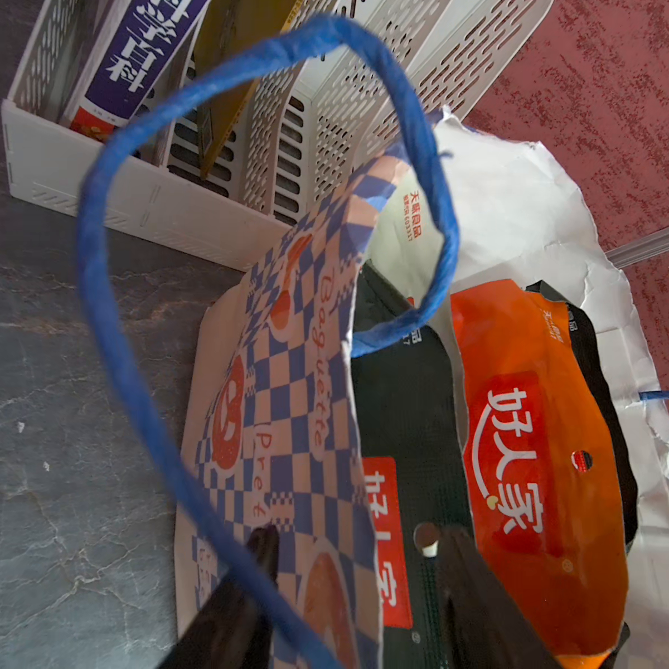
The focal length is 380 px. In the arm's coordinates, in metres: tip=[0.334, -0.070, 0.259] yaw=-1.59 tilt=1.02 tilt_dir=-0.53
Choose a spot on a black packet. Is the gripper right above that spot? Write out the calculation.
Black packet: at (407, 405)
Where the gripper would land: (315, 536)
Gap right in the picture: about 0.025 m
Gap up in the picture: about 0.036 m
Picture right, in the arm's axes = (cos(yaw), sin(yaw)) = (cos(-1.59), sin(-1.59)) = (-0.019, -1.000)
Picture up, in the arm's axes = (-sin(yaw), cos(yaw)) = (1.000, -0.019)
Move = gap right * picture right + gap up * picture up = 0.025 * (-0.019, -1.000) + 0.036 * (1.000, -0.019) = (0.036, -0.026) m
Target = tip + move = (0.334, -0.070) + (0.036, -0.026) = (0.370, -0.096) m
Length of the move = sqrt(0.036^2 + (-0.026)^2) = 0.044 m
Lined up (within 0.02 m)? 0.044 >= 0.02, so no
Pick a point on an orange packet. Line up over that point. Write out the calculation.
Orange packet: at (540, 463)
Where the gripper would land: (315, 536)
Gap right in the picture: about 0.124 m
Gap up in the picture: about 0.022 m
Picture right, in the arm's axes = (cos(yaw), sin(yaw)) = (cos(-1.59), sin(-1.59)) = (-0.019, -1.000)
Picture up, in the arm's axes = (-sin(yaw), cos(yaw)) = (1.000, -0.019)
Move = gap right * picture right + gap up * picture up = 0.124 * (-0.019, -1.000) + 0.022 * (1.000, -0.019) = (0.020, -0.124) m
Target = tip + move = (0.334, -0.070) + (0.020, -0.124) = (0.354, -0.194) m
Length of the move = sqrt(0.020^2 + (-0.124)^2) = 0.126 m
Lined up before moving (within 0.02 m)? 0.126 >= 0.02, so no
